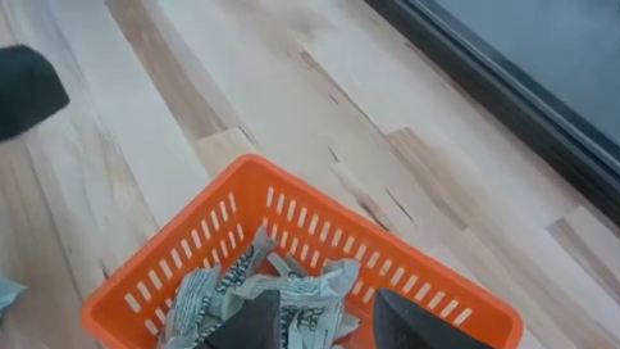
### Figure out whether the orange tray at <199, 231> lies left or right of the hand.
That's left.

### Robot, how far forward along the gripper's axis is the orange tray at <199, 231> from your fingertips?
95 millimetres more.

